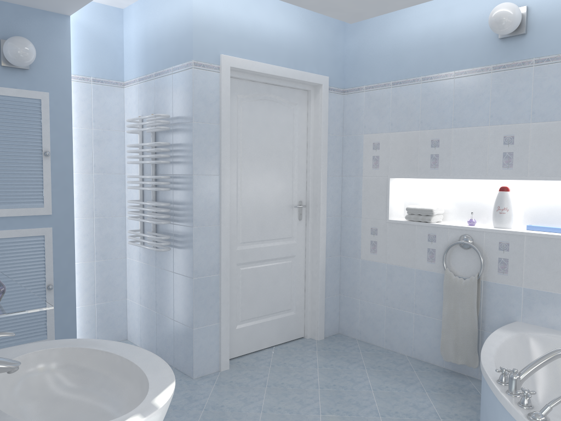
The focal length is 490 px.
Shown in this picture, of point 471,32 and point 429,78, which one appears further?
point 429,78

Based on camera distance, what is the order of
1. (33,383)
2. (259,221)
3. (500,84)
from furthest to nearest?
1. (259,221)
2. (500,84)
3. (33,383)

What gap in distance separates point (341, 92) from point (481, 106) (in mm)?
1190

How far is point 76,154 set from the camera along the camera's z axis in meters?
3.57

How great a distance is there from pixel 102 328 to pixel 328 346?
5.81 ft

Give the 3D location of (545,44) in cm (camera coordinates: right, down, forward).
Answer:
(155, -97, 284)

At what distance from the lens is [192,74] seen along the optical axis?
3042mm

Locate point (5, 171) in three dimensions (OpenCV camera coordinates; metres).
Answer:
(-1.75, -0.25, 3.09)

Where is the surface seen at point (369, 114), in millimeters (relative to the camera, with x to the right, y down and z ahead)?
(697, -749, 3806)

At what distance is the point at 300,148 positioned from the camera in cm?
386

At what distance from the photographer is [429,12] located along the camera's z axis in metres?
3.39

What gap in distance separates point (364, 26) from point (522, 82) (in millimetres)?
1358

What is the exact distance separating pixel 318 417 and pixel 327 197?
1777mm

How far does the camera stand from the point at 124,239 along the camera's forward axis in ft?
12.7

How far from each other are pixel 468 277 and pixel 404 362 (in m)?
0.79

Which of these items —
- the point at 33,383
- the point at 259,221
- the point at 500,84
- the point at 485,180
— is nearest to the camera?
the point at 33,383

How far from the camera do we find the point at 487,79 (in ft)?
10.2

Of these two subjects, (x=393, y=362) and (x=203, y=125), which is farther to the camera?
(x=393, y=362)

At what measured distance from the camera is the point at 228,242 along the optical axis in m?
3.28

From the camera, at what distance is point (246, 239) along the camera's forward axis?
3.55m

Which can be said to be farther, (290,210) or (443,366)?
(290,210)

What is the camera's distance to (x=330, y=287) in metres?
4.03

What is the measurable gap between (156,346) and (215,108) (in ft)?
5.82
